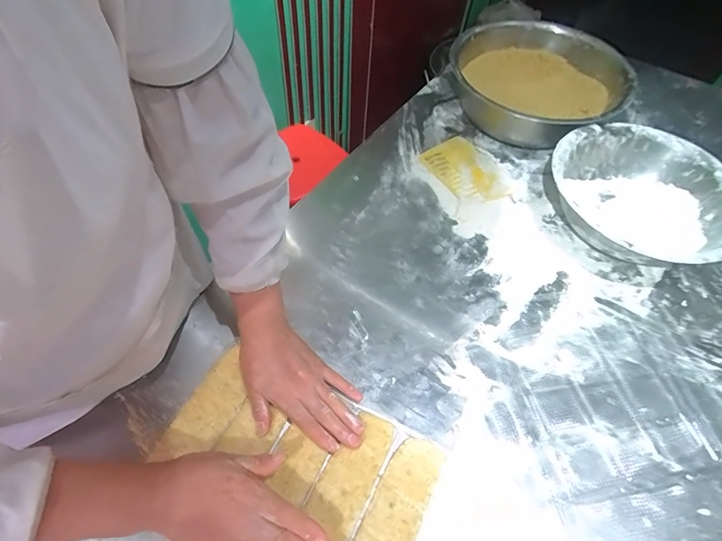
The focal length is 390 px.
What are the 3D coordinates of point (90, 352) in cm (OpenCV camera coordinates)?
(-21.9, 6.7, 30.7)

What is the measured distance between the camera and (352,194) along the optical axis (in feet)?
2.229

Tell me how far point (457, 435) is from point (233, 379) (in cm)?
28.4

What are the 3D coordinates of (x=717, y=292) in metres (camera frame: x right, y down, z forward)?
(0.540, 0.036, 0.592)

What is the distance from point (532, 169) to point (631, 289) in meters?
0.272

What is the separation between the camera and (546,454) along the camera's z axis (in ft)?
1.479

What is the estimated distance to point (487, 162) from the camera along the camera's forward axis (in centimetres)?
73.0

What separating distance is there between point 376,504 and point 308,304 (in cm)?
26.7

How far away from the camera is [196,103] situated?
0.979 feet

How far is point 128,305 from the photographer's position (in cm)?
33.5

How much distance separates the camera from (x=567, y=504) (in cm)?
42.1

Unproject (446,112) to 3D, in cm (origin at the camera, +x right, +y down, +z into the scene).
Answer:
(17.5, -31.9, 81.5)

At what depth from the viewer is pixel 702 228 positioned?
618mm

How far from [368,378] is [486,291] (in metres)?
0.221

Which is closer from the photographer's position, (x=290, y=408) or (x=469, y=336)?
(x=290, y=408)

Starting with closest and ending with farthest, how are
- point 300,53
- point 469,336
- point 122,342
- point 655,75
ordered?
point 122,342 < point 469,336 < point 655,75 < point 300,53

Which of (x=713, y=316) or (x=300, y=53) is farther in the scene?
(x=300, y=53)

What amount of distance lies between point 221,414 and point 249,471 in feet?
0.348

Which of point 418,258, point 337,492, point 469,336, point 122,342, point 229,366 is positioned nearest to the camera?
point 122,342

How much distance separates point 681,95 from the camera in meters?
0.866

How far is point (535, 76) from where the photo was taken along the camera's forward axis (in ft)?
2.565

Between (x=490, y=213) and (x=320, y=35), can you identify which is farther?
(x=320, y=35)

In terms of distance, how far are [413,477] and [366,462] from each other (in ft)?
0.183
